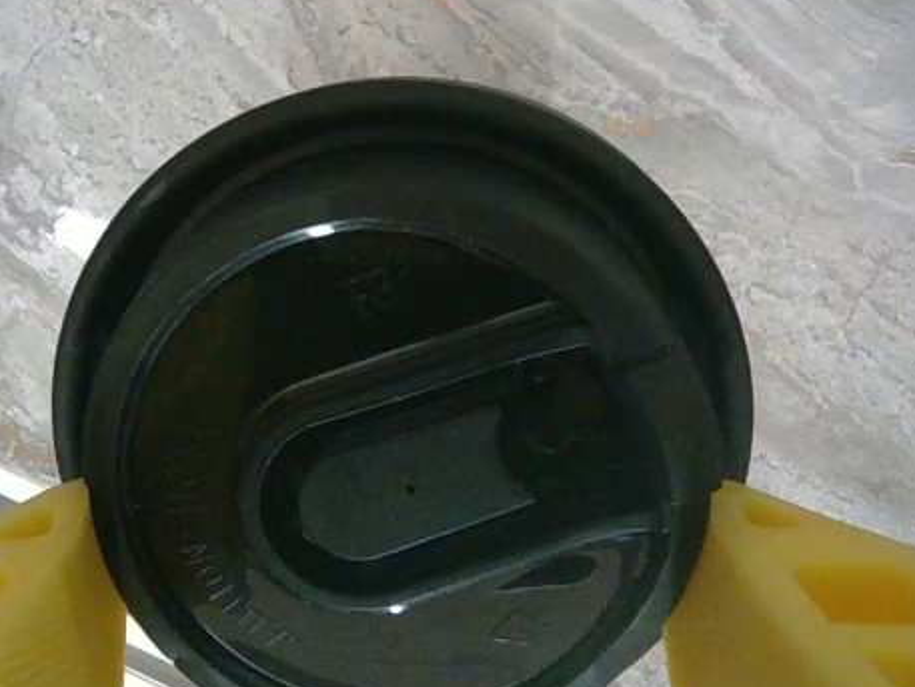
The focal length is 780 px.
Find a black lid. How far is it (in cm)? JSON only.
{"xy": [403, 391], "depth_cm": 8.2}
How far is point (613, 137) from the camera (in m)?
0.201
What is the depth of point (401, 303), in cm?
8.1
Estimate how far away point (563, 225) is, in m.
0.080
